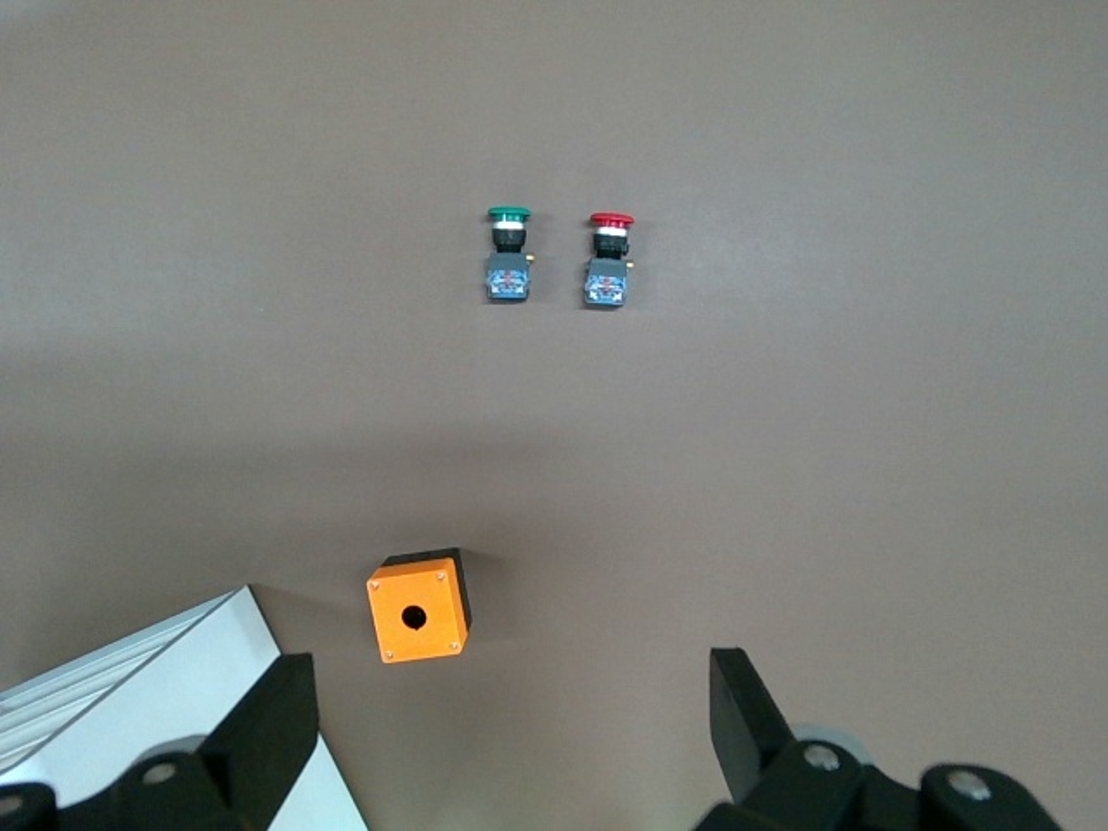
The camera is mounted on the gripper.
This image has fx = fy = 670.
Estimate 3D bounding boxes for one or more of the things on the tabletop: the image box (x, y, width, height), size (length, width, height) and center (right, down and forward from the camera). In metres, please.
- orange box: [367, 549, 104, 114]; [0.085, 0.081, 0.063]; [-0.117, 0.168, 0.615] m

